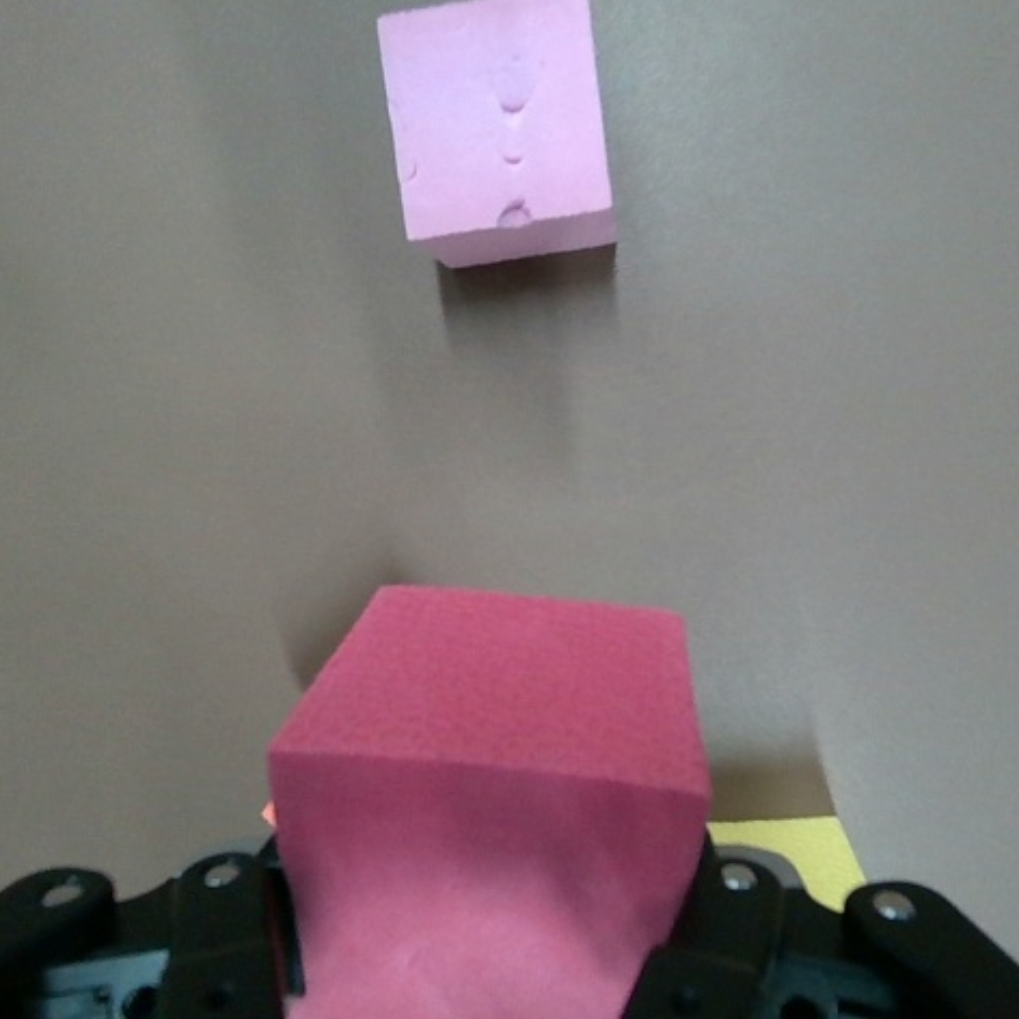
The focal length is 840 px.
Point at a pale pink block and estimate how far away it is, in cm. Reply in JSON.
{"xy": [497, 124], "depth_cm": 23.4}
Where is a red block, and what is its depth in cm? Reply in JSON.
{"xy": [488, 814], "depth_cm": 11.3}
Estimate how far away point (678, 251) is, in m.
0.29
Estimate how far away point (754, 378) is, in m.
0.30
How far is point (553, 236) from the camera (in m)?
0.26
